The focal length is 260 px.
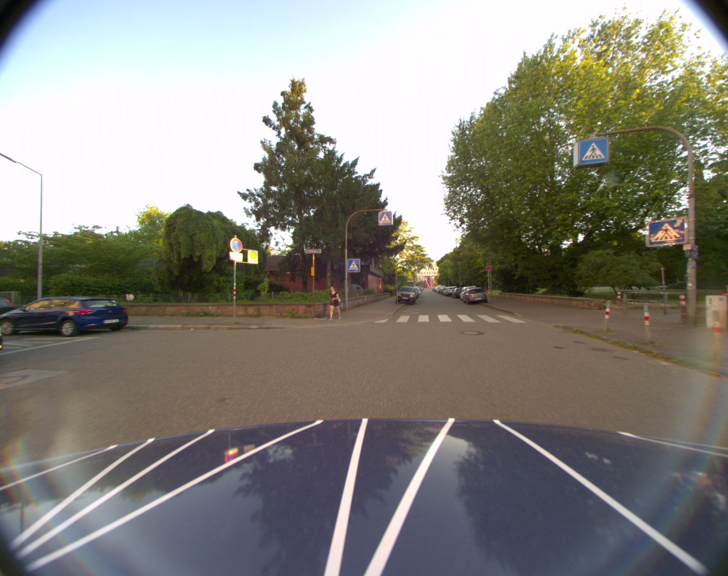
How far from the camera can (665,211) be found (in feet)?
48.5

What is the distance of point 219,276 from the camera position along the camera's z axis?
1536 cm

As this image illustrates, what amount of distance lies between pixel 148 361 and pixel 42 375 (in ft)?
5.64

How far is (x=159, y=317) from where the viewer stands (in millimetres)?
13855

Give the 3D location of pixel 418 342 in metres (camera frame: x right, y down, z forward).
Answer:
(1.55, 1.51, 7.44)

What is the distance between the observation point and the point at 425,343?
7.38 metres

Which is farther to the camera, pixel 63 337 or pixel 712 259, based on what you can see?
pixel 712 259

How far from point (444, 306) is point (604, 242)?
11.3 meters

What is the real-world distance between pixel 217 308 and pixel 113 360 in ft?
23.6

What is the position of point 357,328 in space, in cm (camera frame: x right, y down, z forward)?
(-33, 160, 1102)

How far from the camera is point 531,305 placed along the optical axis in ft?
58.2

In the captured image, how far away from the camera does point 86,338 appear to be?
945 centimetres

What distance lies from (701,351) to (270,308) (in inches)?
560

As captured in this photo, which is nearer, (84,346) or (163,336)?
(84,346)

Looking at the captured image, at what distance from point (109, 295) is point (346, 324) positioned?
17.6 meters

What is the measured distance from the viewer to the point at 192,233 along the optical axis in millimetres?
12229

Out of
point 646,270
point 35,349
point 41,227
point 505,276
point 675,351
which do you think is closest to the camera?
point 675,351

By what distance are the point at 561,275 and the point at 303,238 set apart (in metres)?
18.2

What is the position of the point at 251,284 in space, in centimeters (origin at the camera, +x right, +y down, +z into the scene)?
(-958, -52, 2145)

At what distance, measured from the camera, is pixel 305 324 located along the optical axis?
1151 centimetres

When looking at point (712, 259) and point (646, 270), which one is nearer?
point (646, 270)

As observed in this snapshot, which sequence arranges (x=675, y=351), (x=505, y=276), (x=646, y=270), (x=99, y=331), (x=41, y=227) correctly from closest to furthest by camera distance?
(x=675, y=351) → (x=99, y=331) → (x=646, y=270) → (x=41, y=227) → (x=505, y=276)

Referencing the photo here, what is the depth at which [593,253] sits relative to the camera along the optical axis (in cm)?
1388
